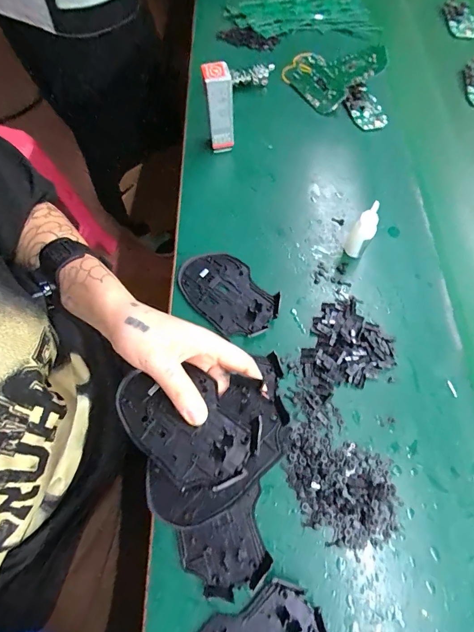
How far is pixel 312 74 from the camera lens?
1.667 feet

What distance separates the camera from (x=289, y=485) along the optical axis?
30.5 centimetres

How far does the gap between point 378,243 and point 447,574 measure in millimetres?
316

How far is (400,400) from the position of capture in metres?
0.334

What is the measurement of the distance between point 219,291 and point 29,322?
0.182 metres

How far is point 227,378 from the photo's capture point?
11.55 inches

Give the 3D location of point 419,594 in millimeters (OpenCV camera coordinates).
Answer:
(143, 218, 275)

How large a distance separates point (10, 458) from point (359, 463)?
0.920 ft

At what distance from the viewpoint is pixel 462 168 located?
0.474m

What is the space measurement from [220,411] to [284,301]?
15.3 cm

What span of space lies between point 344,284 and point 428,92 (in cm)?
39.6

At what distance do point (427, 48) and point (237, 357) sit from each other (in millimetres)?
652

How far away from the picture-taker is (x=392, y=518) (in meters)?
0.293

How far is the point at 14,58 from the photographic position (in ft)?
2.440

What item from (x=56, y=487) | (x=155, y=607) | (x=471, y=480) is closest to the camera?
(x=155, y=607)

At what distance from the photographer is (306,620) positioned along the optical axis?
265 mm

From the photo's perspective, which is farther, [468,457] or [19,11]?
[19,11]

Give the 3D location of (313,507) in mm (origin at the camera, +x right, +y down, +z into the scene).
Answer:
(64, 162, 297)

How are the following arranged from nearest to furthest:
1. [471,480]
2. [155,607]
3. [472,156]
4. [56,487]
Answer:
[155,607] < [471,480] < [56,487] < [472,156]

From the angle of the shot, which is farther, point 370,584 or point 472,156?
point 472,156

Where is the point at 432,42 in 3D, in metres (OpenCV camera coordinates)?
(0.329, -0.460, 0.594)

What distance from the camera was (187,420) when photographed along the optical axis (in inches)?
10.38
